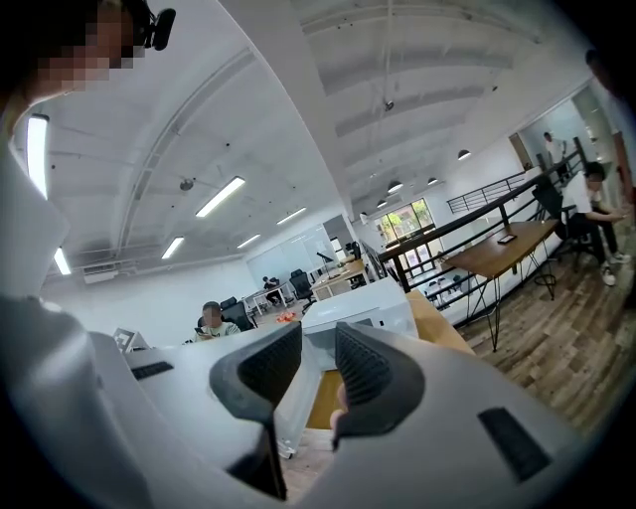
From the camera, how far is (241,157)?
96.42 inches

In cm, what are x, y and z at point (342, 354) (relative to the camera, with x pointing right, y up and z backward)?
(1.6, -6.9, -8.8)

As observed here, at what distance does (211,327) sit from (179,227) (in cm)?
382.1

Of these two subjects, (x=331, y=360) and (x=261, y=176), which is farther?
(x=261, y=176)

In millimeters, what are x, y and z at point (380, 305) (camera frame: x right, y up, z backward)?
(211, -185, -474)

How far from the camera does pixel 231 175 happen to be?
9.011 ft

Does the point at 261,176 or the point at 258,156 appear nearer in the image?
the point at 258,156

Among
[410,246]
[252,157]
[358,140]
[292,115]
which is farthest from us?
[358,140]

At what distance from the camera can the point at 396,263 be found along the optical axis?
4.242 feet

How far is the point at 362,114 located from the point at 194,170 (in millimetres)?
3444

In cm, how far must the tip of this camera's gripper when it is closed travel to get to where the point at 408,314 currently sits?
46.2

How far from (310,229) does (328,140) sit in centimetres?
451.3

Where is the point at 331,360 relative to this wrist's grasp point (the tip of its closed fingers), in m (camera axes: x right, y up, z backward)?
(0.064, -0.429, -0.470)

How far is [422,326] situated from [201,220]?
200.11 inches

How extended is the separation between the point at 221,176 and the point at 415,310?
147.36 inches

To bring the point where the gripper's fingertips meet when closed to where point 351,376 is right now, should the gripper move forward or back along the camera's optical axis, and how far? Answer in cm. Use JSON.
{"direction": "back", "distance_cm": 3.0}

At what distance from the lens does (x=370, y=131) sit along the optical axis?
2864mm

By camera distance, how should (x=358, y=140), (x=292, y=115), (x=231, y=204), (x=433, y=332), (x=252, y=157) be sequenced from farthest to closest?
(x=231, y=204), (x=358, y=140), (x=252, y=157), (x=292, y=115), (x=433, y=332)

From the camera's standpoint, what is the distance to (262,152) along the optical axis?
256.8 cm

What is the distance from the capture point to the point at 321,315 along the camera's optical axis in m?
0.606

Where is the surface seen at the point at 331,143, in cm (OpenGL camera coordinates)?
(12.1, 100.6, -121.3)

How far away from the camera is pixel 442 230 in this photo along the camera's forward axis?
44.81 inches

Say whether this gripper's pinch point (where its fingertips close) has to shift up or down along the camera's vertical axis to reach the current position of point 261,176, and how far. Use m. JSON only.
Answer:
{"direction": "up", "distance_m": 1.864}

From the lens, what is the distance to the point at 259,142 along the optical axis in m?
2.309

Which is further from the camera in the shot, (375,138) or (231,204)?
(231,204)

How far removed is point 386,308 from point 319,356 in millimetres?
396

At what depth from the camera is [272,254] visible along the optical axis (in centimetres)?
584.6
